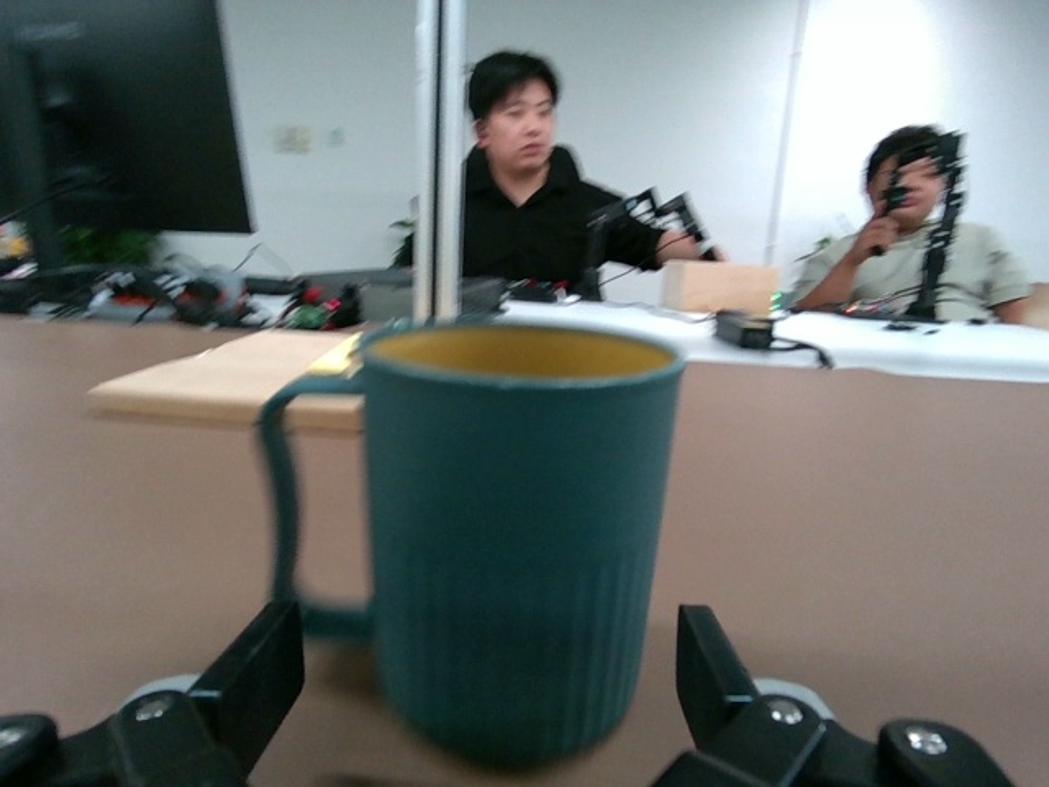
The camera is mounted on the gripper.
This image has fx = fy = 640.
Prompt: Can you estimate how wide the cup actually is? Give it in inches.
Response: approximately 4.0 inches

